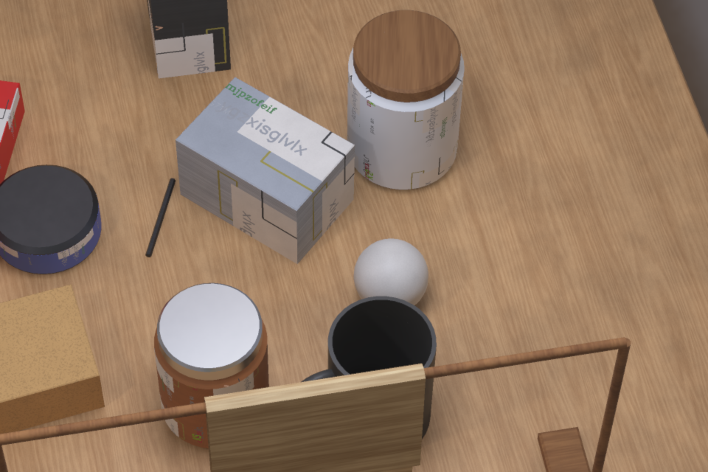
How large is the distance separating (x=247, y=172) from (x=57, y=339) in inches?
7.57

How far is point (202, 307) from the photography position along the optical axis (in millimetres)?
1515

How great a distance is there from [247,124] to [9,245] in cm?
20.3

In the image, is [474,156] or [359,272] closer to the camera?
[359,272]

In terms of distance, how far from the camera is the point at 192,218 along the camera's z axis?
1.69 meters

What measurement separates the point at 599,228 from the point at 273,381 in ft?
0.95

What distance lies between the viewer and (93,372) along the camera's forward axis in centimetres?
155.8

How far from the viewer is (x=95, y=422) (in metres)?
1.29

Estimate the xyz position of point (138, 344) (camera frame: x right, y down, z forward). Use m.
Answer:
(-0.163, 0.082, 1.627)

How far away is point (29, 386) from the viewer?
5.089 feet

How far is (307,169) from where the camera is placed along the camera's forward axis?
1631 millimetres

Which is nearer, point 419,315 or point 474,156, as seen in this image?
point 419,315

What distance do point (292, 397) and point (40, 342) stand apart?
334 mm

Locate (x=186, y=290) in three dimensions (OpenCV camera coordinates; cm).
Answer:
(-11.8, 3.8, 152.3)

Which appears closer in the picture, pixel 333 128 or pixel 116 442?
pixel 116 442

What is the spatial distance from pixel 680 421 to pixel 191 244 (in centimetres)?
40.0

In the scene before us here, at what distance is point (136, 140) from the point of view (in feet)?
5.70

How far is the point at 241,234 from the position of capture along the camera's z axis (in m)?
1.69

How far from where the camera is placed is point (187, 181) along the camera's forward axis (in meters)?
1.68

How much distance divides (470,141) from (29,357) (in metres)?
0.41

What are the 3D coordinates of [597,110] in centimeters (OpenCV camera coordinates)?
(19.8, -10.3, 176.0)
